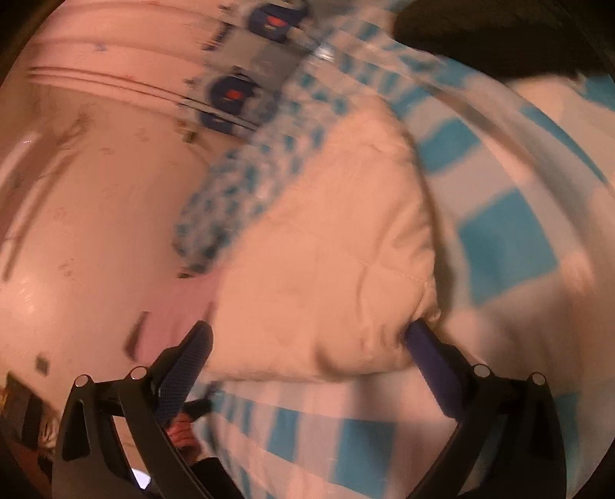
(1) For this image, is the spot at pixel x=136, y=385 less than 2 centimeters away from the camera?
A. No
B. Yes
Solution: A
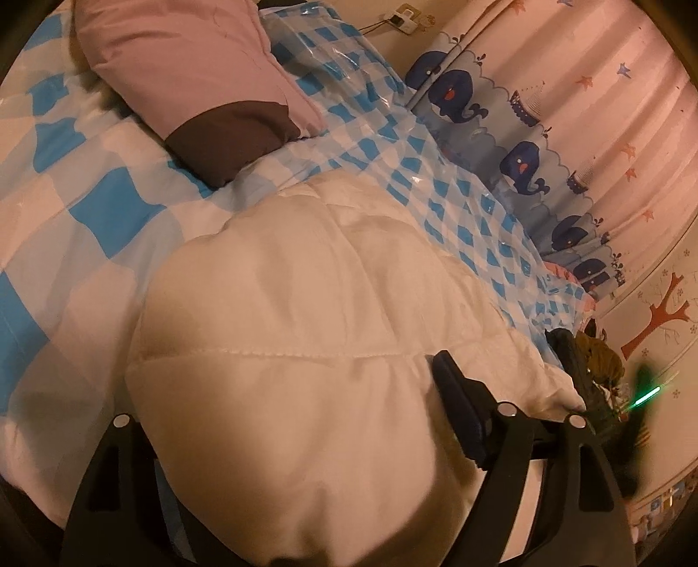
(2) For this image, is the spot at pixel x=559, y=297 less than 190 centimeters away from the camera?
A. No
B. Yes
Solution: B
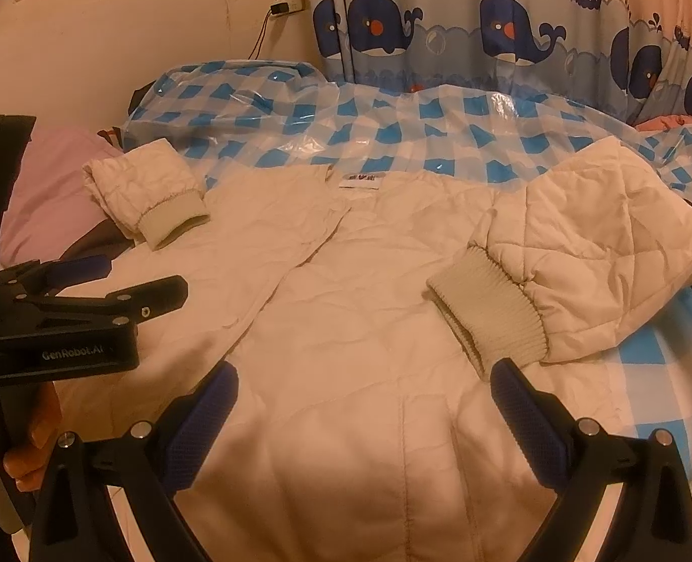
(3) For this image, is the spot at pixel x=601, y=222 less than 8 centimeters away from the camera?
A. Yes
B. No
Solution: B
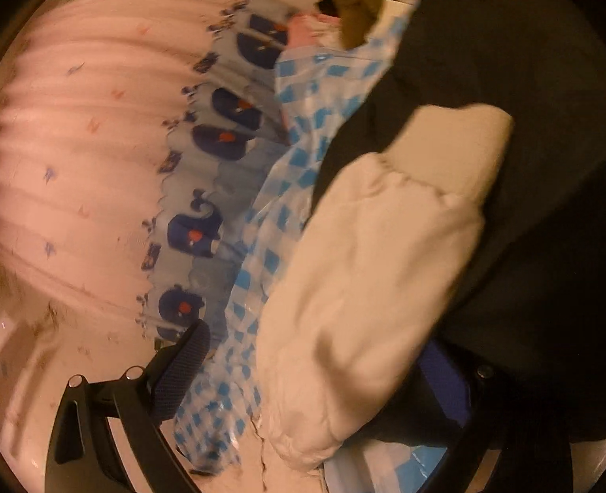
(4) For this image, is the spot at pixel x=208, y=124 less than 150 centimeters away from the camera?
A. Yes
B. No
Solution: A
